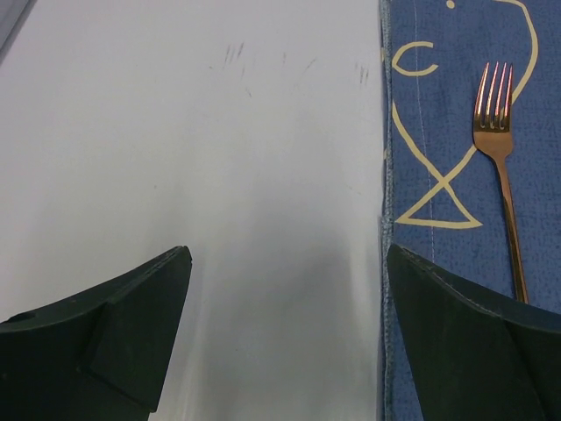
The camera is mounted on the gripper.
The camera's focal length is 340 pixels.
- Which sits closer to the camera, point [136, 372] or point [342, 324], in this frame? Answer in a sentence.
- The nearer one is point [136, 372].
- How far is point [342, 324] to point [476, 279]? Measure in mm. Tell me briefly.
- Best guess: 73 millimetres.
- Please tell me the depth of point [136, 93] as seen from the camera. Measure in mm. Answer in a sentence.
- Point [136, 93] sits about 230 millimetres away.
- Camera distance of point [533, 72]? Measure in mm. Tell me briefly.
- Around 228 millimetres.
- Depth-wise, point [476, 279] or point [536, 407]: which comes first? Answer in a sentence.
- Point [536, 407] is closer to the camera.
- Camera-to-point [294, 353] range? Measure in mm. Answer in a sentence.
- It's about 164 millimetres away.
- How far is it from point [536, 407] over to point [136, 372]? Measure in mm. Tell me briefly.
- 97 millimetres or so.
